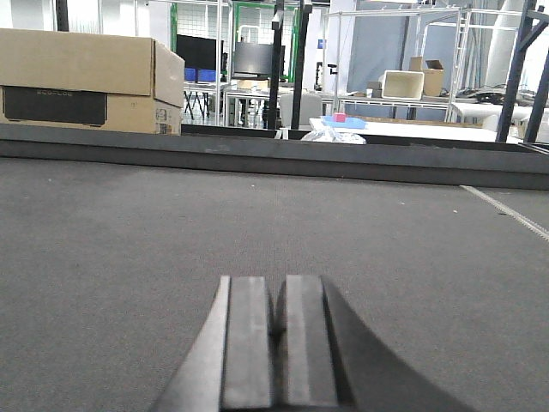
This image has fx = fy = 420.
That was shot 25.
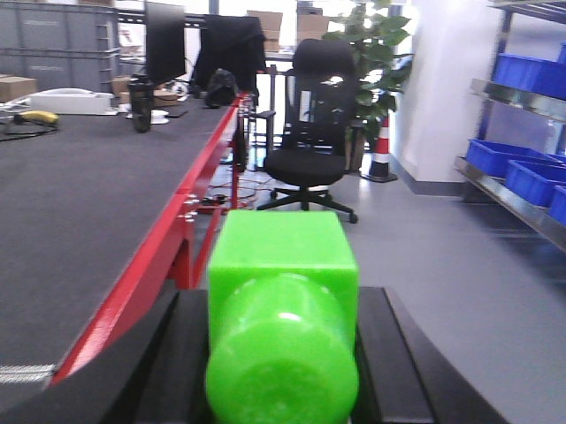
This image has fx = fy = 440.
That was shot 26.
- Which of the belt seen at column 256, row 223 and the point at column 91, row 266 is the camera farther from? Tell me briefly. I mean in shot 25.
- Farther: the belt seen at column 256, row 223
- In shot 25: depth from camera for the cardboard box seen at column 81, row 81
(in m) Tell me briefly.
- The cardboard box seen at column 81, row 81 sits about 0.967 meters away.
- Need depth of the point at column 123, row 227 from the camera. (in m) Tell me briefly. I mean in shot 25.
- Its depth is about 0.631 meters.
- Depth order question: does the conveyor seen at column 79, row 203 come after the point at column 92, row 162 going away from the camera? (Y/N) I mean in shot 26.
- N
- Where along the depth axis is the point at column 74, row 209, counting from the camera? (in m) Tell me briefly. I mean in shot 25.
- Somewhere near 0.690 meters.
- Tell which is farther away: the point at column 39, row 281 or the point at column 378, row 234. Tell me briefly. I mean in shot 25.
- the point at column 378, row 234
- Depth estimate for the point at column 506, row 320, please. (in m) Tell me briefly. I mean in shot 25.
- 0.447 meters or so.
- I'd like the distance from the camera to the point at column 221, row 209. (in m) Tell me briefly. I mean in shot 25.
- It's 0.733 meters away.
